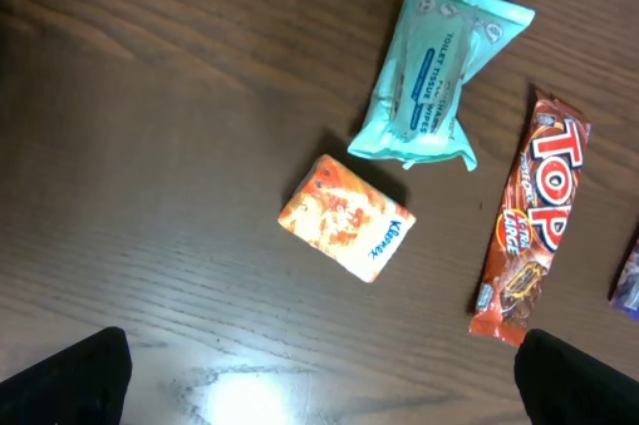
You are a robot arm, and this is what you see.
The Euclidean distance from the gripper fingertips to the orange pack near (340, 215) is 16.4 cm.
The Euclidean distance from the gripper fingertips to the teal wipes pack near (458, 25) is 21.8 cm.
